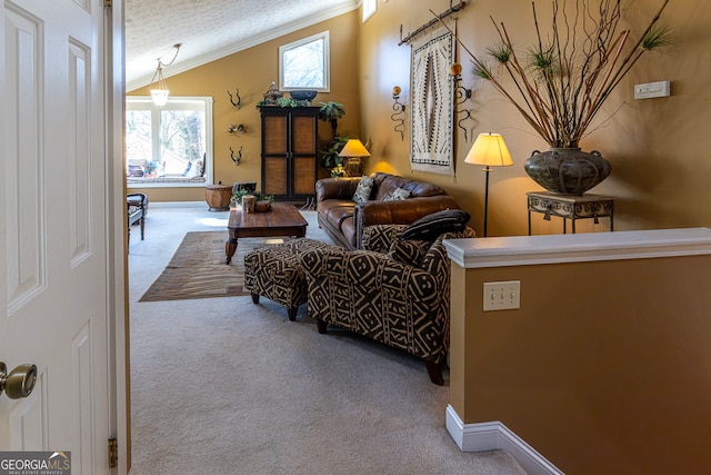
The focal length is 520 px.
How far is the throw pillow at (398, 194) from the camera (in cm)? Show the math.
Opposite edges: (383, 198), (410, 197)
True size ≈ 27.9 cm
Size in pixels = √((410 - 383)² + (198 - 197)²) = 27 px
Depth = focal length × true size / size in pixels = 520 × 27.9 / 27 = 537.3 cm
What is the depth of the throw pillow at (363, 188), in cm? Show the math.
Opposite edges: (368, 176), (359, 204)
True size ≈ 38.4 cm
Size in pixels = √((368 - 359)² + (204 - 176)²) = 29 px
Depth = focal length × true size / size in pixels = 520 × 38.4 / 29 = 688.6 cm
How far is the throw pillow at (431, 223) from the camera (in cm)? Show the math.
Opposite edges: (400, 237), (470, 215)
True size ≈ 40.8 cm
Size in pixels = √((470 - 400)² + (237 - 215)²) = 73 px
Depth = focal length × true size / size in pixels = 520 × 40.8 / 73 = 290.6 cm
